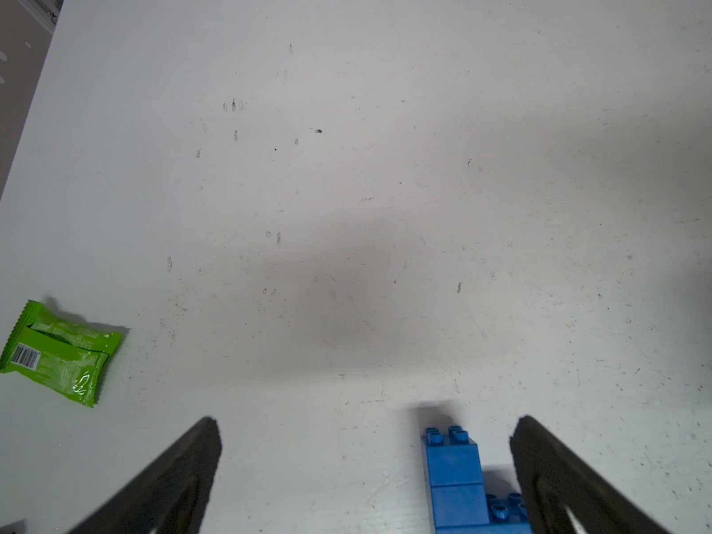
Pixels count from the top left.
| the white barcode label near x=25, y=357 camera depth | 0.24 m. |
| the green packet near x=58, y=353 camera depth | 0.24 m. |
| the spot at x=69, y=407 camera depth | 0.24 m. |
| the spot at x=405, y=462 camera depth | 0.21 m. |
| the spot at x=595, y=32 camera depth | 0.30 m. |
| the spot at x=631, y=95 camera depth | 0.27 m. |
